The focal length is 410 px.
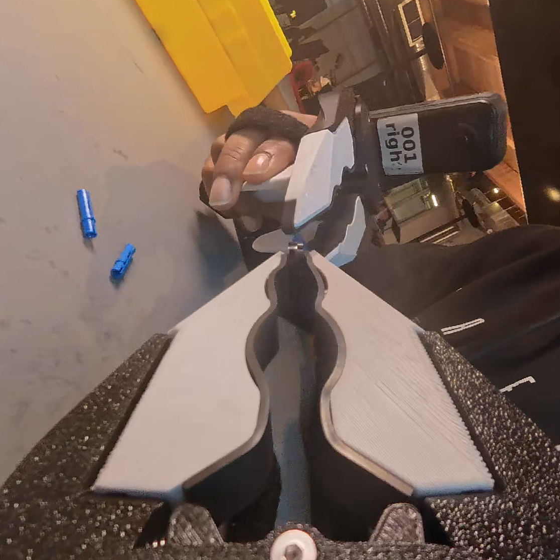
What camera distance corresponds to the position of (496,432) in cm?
6.9

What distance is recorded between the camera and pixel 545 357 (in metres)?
0.28

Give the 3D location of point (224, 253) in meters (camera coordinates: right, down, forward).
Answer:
(-0.042, -0.019, 0.321)

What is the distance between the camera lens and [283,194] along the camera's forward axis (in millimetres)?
205

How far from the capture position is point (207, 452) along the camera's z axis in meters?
0.07

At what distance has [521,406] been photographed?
0.846 ft

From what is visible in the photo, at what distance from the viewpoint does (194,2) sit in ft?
1.26

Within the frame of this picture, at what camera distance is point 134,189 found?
240mm

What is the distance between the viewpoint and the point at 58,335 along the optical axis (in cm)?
14.7

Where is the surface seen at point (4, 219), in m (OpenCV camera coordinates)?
(-0.096, -0.021, 0.151)

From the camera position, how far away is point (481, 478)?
6.2 centimetres
